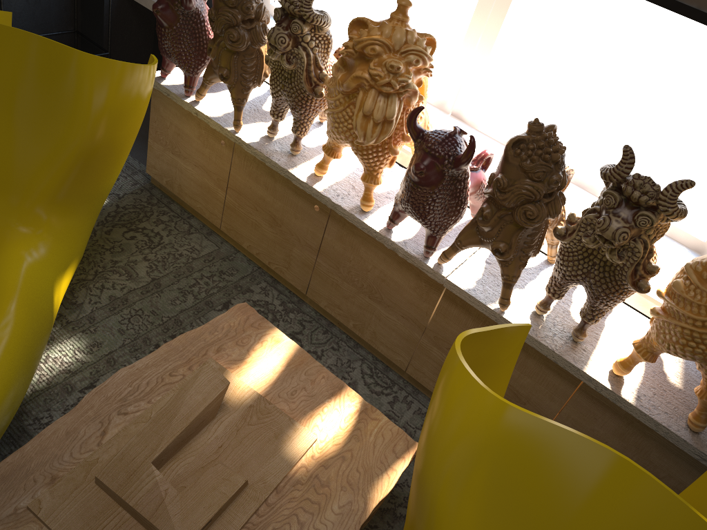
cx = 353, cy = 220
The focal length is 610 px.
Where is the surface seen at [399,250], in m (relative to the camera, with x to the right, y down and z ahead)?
(0.14, 0.09, 1.84)

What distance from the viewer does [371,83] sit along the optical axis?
1.61 metres

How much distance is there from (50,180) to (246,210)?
748mm

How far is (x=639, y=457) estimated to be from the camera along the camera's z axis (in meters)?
1.65

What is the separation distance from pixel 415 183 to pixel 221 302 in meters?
0.91

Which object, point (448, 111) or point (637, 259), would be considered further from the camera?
point (448, 111)

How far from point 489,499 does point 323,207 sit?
45.9 inches

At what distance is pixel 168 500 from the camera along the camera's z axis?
1.23 m

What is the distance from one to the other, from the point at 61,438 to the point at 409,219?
3.73 feet

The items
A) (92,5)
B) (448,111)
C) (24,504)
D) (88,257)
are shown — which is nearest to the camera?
(24,504)

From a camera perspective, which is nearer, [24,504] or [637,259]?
[24,504]

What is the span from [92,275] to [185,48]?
33.5 inches

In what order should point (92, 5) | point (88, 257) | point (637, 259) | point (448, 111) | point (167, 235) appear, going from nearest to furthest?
1. point (637, 259)
2. point (88, 257)
3. point (167, 235)
4. point (448, 111)
5. point (92, 5)

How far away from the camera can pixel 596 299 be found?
1572 mm

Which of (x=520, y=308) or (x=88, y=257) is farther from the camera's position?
(x=88, y=257)

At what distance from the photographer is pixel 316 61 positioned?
1858mm

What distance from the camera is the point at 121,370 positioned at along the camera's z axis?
1509 mm

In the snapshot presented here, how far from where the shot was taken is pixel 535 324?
1.71 m

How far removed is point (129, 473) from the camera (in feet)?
4.12

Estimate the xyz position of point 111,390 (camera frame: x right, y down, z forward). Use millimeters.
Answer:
(-579, 405, 1460)

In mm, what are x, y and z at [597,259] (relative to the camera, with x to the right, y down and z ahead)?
(611, 98, 1528)

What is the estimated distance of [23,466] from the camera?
4.17 feet

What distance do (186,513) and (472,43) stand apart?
197 centimetres
